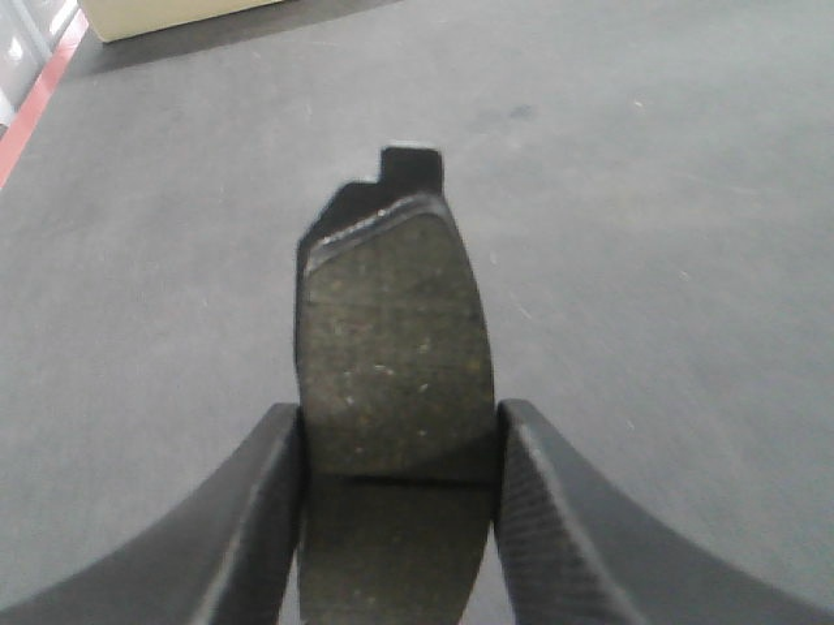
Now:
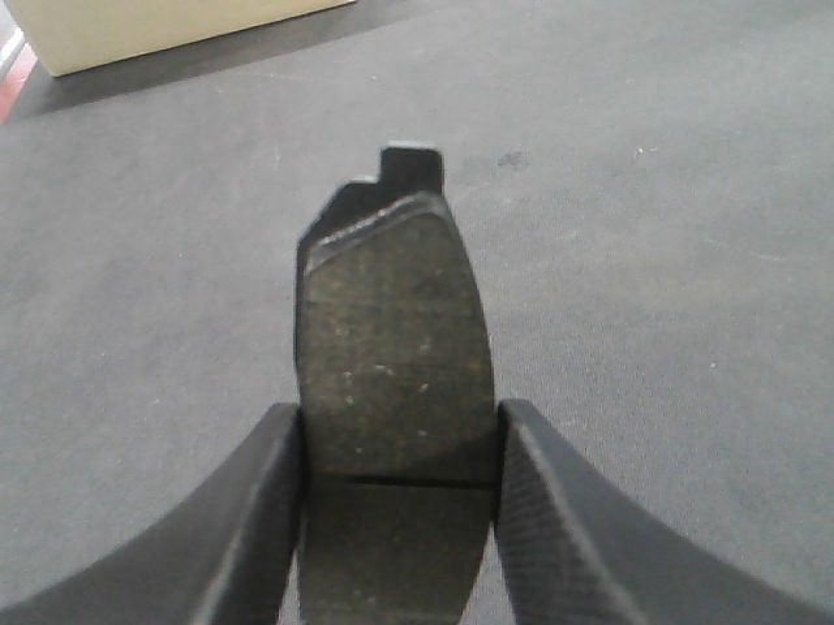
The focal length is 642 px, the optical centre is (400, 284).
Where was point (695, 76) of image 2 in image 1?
[693, 41]
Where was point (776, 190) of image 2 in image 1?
[755, 136]
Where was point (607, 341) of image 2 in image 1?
[595, 256]
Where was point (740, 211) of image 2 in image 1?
[722, 153]
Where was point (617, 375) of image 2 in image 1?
[601, 282]
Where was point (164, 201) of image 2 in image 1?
[207, 147]
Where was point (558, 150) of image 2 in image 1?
[564, 104]
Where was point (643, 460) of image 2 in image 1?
[617, 345]
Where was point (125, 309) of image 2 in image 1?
[175, 232]
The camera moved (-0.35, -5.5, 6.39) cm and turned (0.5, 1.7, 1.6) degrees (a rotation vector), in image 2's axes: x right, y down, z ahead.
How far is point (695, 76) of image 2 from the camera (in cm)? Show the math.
Same point in image 1: (693, 41)
Lens distortion: small
Corrected for the turn = (693, 41) rotated by (-0.5, -1.7, -1.6) degrees = (663, 43)
Shift in y = 43 - 76 = -33 px
Pixels from centre = 43 - 284 = -241 px
Depth = (focal length * move down - pixels from centre * move ahead) / shift = (642 * (-5.5) - (-241) * 6.39) / (-33) = (-3531 - (-1539.99)) / (-33) = -1991.01 / (-33) = 60.3 cm
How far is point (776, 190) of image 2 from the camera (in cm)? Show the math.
Same point in image 1: (755, 136)
Lens distortion: small
Corrected for the turn = (755, 136) rotated by (-0.5, -1.7, -1.6) degrees = (726, 135)
Shift in y = 135 - 190 = -55 px
Pixels from centre = 135 - 284 = -149 px
Depth = (focal length * move down - pixels from centre * move ahead) / shift = (642 * (-5.5) - (-149) * 6.39) / (-55) = (-3531 - (-952.11)) / (-55) = -2578.89 / (-55) = 46.9 cm
